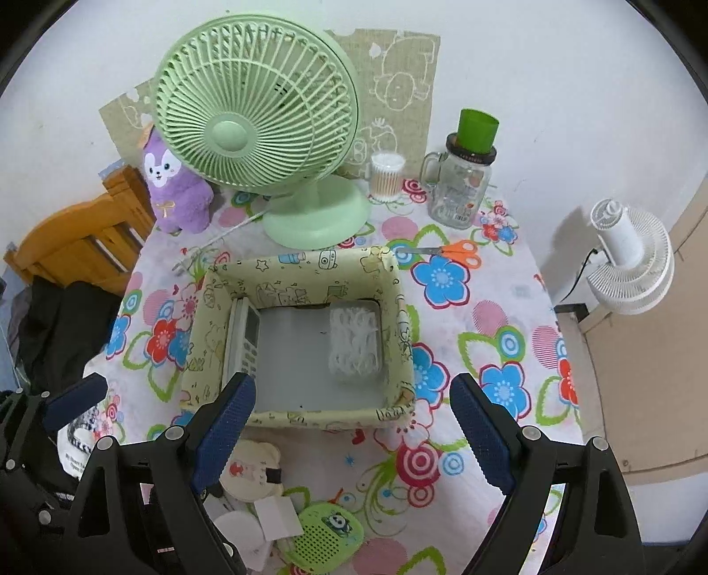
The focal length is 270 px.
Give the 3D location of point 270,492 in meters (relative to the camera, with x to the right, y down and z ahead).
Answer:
(-0.085, 0.198, 0.225)

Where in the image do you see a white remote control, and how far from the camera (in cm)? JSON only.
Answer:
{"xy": [242, 340], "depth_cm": 26.7}

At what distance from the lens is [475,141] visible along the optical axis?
0.897 feet

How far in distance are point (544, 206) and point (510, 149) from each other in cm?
21.4

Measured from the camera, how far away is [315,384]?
0.932ft

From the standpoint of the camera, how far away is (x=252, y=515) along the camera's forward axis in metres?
0.19

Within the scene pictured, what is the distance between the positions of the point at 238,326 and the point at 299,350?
7.5cm

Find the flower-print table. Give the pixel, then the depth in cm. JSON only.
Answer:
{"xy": [500, 283], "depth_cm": 34.9}

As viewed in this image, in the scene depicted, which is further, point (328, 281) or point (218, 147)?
point (328, 281)

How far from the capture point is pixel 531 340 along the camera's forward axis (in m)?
0.30

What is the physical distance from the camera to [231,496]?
22.5cm

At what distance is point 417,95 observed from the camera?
1.082 ft

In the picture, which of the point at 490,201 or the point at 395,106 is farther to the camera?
the point at 490,201

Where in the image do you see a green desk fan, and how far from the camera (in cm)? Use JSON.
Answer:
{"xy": [256, 132], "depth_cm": 18.5}

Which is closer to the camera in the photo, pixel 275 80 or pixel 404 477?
pixel 275 80

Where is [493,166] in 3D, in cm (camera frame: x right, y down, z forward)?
(28.2, -27.2, 44.0)

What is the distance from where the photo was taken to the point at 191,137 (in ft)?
0.62

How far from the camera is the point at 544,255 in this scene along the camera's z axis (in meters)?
0.68

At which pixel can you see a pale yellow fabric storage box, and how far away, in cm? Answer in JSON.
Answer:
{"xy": [400, 319], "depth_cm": 22.1}

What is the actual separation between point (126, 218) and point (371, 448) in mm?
635

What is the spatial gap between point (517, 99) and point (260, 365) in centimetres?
57.4
